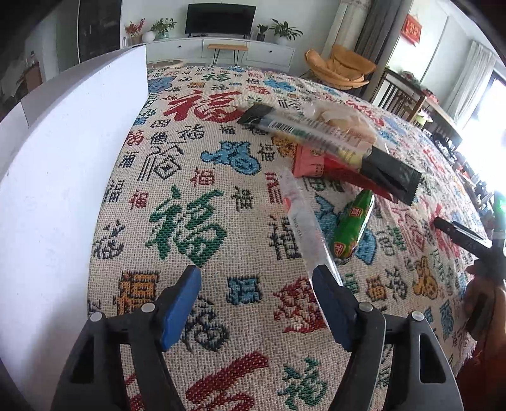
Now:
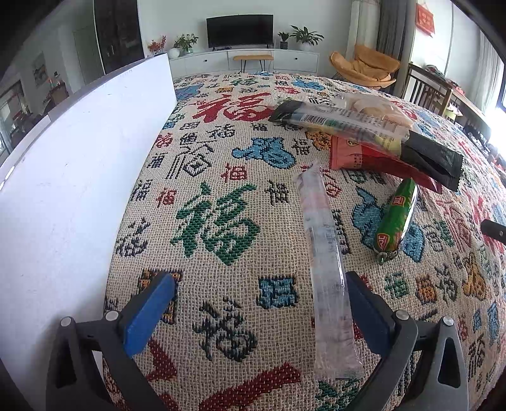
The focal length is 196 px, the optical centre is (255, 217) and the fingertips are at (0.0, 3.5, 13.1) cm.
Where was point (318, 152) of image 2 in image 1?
[282, 159]
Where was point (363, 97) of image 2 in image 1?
[332, 107]
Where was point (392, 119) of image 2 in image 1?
[357, 133]
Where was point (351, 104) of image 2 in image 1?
[319, 113]
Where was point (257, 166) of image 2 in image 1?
[225, 171]
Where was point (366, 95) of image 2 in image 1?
[335, 103]
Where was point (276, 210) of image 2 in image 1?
[241, 216]
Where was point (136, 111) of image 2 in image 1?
[111, 109]
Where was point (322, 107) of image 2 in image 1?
[291, 115]
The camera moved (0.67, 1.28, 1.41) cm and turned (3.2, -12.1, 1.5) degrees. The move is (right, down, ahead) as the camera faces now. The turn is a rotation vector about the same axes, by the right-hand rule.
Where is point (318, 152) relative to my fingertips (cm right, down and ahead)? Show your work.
In image 1: (282, 159)
Lens distortion: too large to triangulate
Depth by eye ~ 18.5 cm
Right of the camera ~ 6.4 cm
Down from the camera ~ -6.6 cm
From the fingertips = (right, down, depth) - fingertips = (6.4, -6.6, 18.5) - (0.0, 3.5, 13.1) = (6.4, -10.1, 5.4) cm
If I closed now, would that point be between the fingertips? no
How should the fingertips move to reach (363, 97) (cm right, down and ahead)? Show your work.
In image 1: (332, 107)
Lens distortion: too large to triangulate
Depth by eye ~ 18.7 cm
Right of the camera ~ 13.7 cm
Down from the camera ~ -15.4 cm
From the fingertips = (right, down, depth) - fingertips = (13.7, -15.4, 18.7) - (0.0, 3.5, 13.1) = (13.7, -18.9, 5.6) cm
If I closed now, would that point be between the fingertips? no
